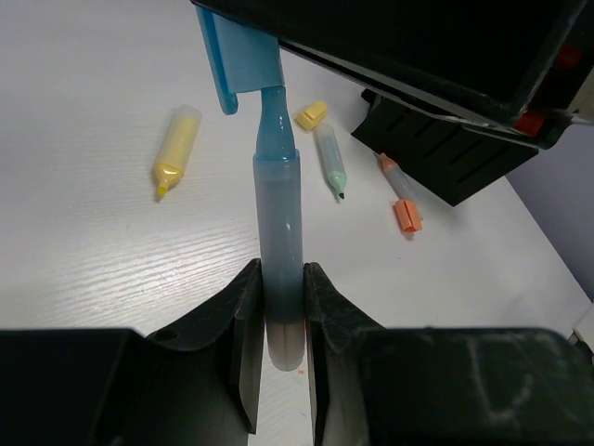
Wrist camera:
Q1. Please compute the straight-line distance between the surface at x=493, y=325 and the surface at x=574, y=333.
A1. about 20.2 cm

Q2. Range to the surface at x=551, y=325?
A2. about 51.2 cm

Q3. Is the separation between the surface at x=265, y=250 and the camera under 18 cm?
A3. yes

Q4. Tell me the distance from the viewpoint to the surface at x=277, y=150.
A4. about 10.5 cm

